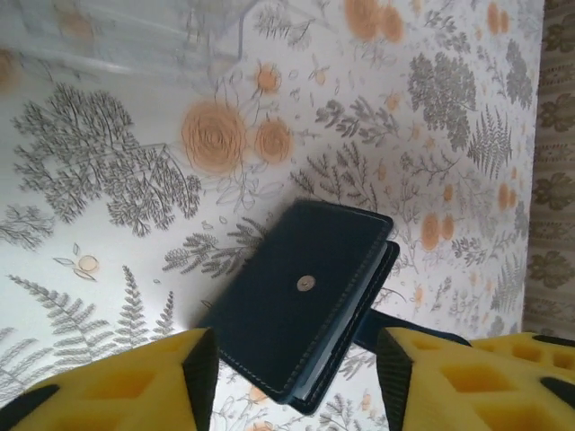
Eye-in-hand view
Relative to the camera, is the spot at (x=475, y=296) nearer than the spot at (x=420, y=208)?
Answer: Nope.
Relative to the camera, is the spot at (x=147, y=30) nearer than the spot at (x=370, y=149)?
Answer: Yep.
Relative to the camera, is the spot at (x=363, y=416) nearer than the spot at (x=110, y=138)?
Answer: Nope.
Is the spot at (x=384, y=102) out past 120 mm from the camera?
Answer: Yep.
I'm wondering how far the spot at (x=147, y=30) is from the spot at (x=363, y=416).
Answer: roughly 328 mm
